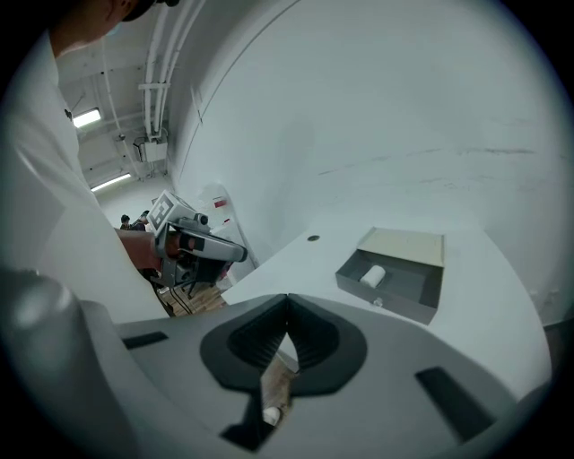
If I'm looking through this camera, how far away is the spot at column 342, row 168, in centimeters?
51.1 cm
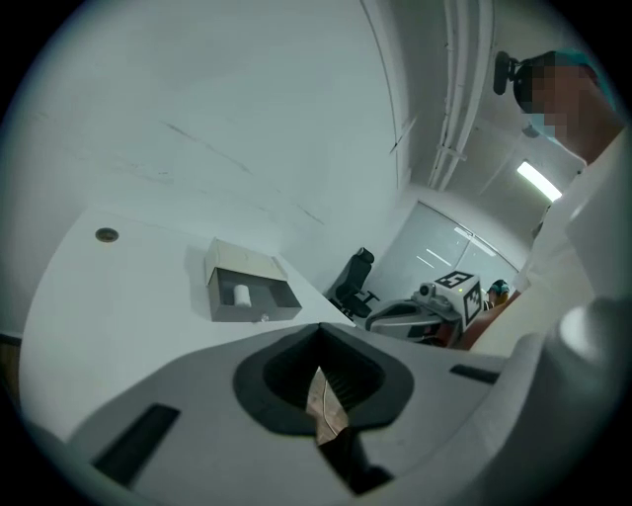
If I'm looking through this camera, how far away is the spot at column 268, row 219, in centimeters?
64.0 cm
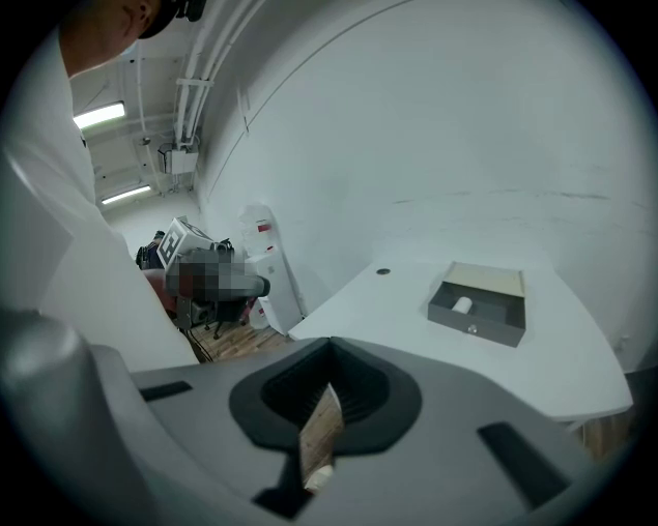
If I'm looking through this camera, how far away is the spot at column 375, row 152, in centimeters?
56.3 cm
